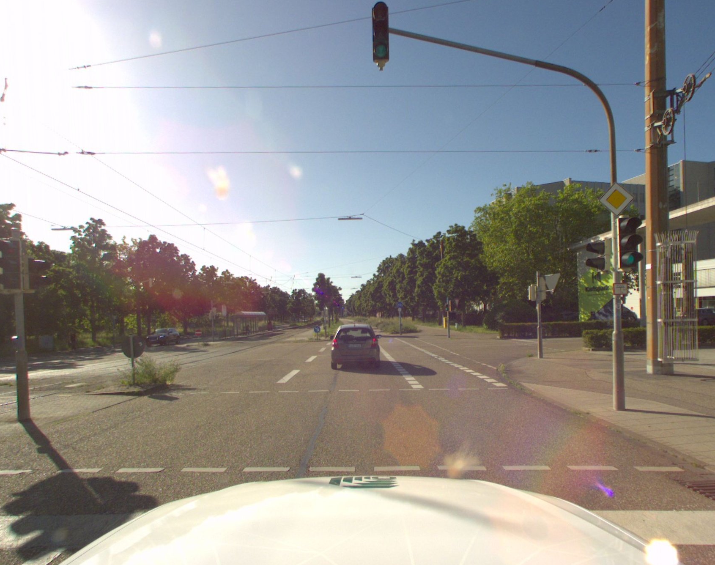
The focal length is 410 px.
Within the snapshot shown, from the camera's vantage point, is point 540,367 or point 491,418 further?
point 540,367

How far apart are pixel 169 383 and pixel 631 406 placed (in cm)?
1096

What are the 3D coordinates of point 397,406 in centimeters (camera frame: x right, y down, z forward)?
(74, 230, 752)

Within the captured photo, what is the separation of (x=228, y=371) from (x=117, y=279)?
36684mm

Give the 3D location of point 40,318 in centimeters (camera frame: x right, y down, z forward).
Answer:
(-3364, 380, 4324)

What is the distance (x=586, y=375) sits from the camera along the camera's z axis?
10496mm

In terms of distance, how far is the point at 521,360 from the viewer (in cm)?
1500

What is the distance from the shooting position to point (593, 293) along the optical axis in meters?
38.9

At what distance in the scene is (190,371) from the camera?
46.4ft

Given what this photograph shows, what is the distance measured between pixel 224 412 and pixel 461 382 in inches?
235

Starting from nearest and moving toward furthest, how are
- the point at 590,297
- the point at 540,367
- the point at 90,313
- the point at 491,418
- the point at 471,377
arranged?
the point at 491,418, the point at 471,377, the point at 540,367, the point at 590,297, the point at 90,313

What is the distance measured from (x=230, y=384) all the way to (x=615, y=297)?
36.9 metres

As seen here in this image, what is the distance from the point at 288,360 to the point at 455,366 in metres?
7.30

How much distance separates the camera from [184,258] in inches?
2710

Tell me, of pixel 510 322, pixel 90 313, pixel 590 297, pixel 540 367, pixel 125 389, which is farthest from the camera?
pixel 90 313

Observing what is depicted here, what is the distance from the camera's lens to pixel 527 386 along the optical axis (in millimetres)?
9538

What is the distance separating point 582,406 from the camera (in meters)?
7.20

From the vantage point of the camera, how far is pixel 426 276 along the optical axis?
178 ft

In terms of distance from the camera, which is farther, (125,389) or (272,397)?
(125,389)

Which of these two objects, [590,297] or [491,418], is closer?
[491,418]

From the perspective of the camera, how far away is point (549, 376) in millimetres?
10792

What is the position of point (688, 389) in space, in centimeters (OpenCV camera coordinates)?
(662, 212, 804)

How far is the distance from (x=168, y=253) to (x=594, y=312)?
53.3 metres
